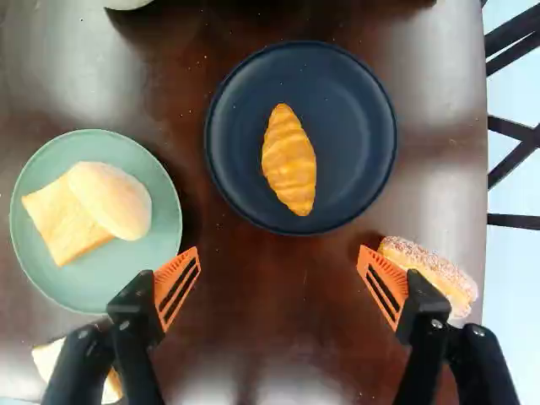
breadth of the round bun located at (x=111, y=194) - 6 cm
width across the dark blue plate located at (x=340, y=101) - 26 cm
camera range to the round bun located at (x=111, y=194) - 23 cm
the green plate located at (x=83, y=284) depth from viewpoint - 29 cm
